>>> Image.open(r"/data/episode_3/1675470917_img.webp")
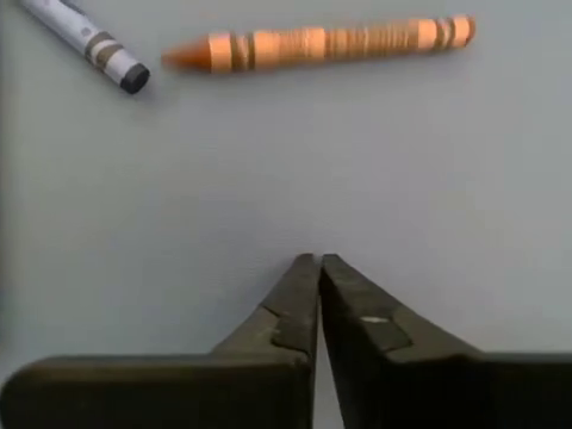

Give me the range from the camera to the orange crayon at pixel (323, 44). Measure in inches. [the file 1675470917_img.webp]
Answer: It's 4.2 in away.
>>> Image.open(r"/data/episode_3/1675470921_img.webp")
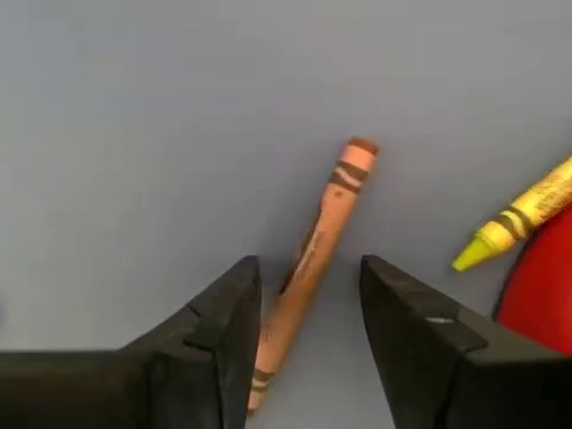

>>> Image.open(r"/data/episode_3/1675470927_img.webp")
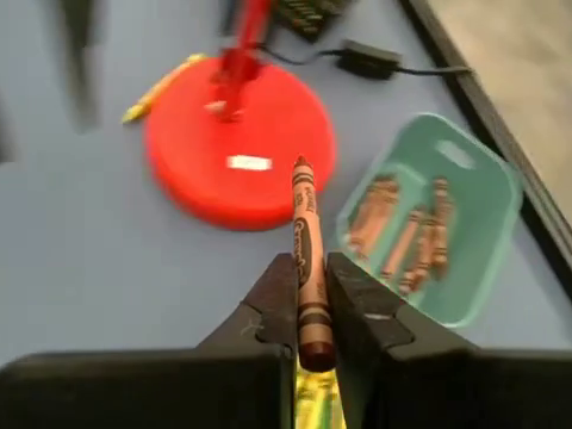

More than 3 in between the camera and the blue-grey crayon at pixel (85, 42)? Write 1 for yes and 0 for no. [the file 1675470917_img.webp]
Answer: 1
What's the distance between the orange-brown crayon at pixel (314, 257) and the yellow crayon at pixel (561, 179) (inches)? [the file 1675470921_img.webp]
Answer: About 2.6 in.
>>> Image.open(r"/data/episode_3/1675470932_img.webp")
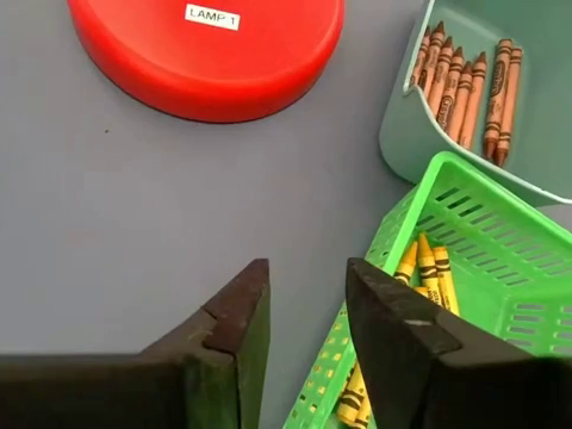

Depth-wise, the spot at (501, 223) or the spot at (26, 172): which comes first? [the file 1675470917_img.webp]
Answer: Pretty sure it's the spot at (26, 172).
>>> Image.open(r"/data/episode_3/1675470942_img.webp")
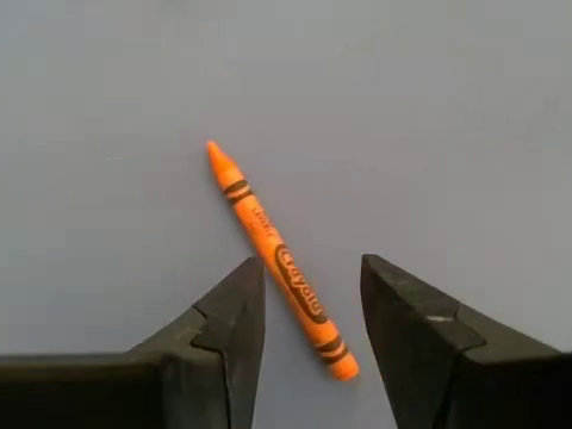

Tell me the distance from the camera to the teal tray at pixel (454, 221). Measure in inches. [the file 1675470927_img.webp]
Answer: Close to 13.3 in.
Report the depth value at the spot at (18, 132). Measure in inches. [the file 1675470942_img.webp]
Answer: Somewhere near 5.0 in.
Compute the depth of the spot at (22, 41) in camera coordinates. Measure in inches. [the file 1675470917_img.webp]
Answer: Around 3.6 in.
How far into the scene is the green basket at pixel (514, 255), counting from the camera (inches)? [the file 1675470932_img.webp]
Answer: Estimated at 7.8 in.
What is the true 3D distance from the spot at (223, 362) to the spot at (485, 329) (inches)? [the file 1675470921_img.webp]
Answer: Around 1.7 in.
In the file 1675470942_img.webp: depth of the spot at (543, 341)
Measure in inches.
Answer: I'd say 5.8 in.
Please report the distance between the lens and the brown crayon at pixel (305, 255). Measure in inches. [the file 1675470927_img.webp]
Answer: The brown crayon at pixel (305, 255) sits about 4.1 in away.
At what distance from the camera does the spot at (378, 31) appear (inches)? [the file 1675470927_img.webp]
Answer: That's 16.8 in.
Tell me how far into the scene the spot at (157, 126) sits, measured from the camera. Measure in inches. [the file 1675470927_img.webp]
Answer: 10.7 in, roughly.
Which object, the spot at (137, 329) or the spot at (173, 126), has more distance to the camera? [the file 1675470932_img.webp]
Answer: The spot at (173, 126) is farther.
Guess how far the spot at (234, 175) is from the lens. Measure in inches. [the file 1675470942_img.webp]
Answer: Looks like 5.2 in.
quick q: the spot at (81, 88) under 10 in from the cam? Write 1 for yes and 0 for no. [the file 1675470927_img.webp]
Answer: 1
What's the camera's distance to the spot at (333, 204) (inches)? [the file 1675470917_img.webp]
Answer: It's 4.2 in away.
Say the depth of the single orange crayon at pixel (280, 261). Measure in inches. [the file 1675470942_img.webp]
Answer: Somewhere near 5.0 in.
